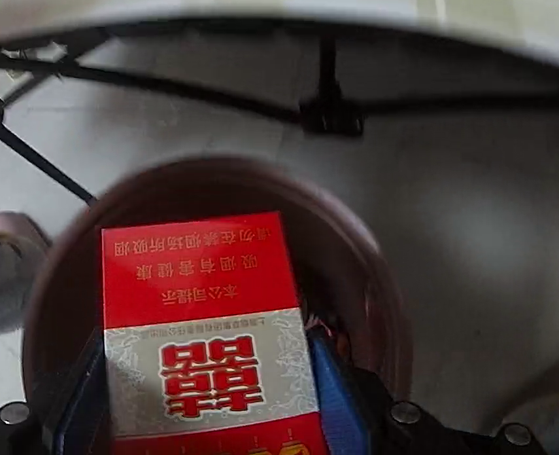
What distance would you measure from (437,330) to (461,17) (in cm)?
50.9

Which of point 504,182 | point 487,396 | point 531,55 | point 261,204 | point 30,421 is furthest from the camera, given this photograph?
point 504,182

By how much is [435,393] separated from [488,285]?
16.9 centimetres

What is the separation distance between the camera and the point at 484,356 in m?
0.504

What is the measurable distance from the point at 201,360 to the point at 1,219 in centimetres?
72.9

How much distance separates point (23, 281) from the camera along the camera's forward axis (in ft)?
1.529

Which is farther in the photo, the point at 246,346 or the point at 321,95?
the point at 321,95

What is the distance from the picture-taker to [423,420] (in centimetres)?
7.8

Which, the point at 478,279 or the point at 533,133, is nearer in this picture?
the point at 478,279

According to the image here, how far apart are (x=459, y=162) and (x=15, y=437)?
0.649 meters

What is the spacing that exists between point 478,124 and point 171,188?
1.812 feet

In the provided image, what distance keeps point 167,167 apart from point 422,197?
1.422ft

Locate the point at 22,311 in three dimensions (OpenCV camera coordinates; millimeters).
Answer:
(-351, 118, 465)

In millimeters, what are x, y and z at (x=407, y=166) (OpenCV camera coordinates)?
(202, -94, 602)

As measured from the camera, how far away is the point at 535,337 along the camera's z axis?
1.627ft

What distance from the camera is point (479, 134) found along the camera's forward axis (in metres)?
0.600

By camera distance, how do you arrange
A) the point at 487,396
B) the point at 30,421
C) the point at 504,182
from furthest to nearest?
the point at 504,182
the point at 487,396
the point at 30,421

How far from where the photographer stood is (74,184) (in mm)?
576

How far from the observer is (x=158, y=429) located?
8.6 cm

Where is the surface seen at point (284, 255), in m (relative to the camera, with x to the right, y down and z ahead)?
(0.002, 0.008, 0.118)

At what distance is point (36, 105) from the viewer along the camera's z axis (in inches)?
30.50

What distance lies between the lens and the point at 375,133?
627 millimetres

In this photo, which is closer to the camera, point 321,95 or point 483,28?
point 483,28
